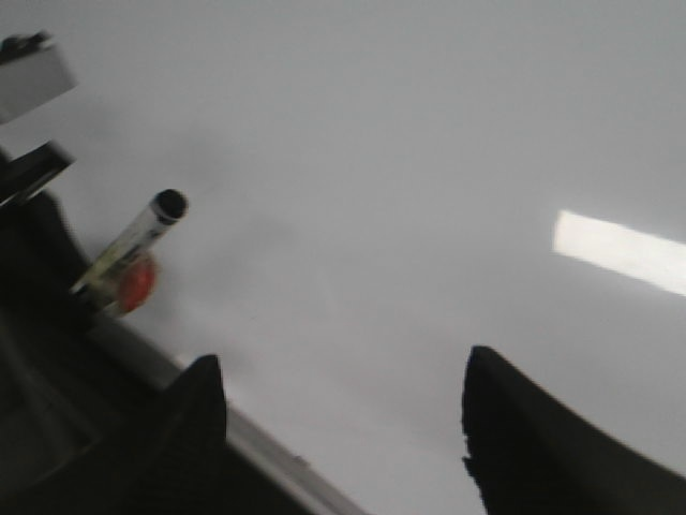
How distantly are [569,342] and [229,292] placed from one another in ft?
0.721

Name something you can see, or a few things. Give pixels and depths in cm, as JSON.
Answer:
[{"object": "marker", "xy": [128, 247], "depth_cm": 26.3}]

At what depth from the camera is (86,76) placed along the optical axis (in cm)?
51.4

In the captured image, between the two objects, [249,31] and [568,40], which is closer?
[568,40]

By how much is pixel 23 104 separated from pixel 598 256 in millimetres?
299

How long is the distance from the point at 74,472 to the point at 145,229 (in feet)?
0.659

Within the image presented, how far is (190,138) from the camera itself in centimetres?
43.5

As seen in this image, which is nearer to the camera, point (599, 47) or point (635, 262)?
point (635, 262)

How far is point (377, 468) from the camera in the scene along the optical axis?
300 mm

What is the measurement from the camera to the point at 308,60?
1.397ft

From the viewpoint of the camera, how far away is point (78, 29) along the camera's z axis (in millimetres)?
548

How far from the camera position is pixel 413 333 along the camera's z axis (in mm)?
319

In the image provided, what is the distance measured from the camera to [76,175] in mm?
464

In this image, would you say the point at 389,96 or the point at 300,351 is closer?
the point at 300,351

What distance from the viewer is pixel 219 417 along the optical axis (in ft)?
0.346

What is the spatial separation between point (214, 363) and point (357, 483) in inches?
8.79

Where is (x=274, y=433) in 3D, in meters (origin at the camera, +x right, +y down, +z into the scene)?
(-0.045, 0.115, 0.324)

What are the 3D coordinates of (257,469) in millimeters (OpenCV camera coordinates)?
(-53, 133, 315)
